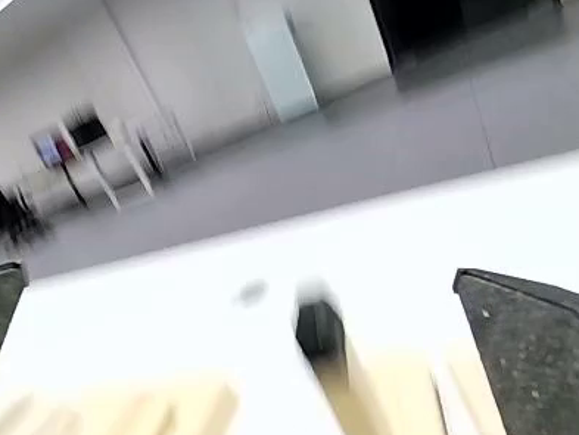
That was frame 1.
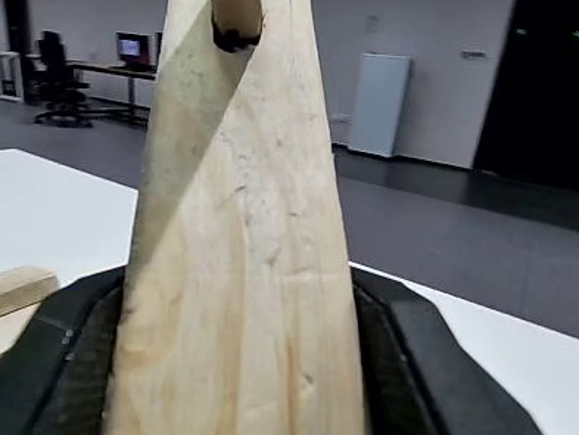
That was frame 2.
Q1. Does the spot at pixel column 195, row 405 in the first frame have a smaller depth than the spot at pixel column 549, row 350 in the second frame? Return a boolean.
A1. True

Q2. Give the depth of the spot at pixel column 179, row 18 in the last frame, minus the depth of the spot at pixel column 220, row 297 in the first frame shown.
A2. -0.371 meters.

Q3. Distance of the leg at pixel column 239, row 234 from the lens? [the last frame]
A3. 0.079 meters.

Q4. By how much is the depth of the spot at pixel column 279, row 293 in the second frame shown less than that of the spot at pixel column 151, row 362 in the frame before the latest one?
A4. 0.335 meters.

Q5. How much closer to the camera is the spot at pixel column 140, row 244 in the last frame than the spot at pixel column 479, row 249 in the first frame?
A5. 0.289 meters.

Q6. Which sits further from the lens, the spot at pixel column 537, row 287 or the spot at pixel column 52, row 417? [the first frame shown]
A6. The spot at pixel column 52, row 417.

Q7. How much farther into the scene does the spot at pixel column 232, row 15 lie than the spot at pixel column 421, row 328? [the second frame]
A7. 0.027 meters.

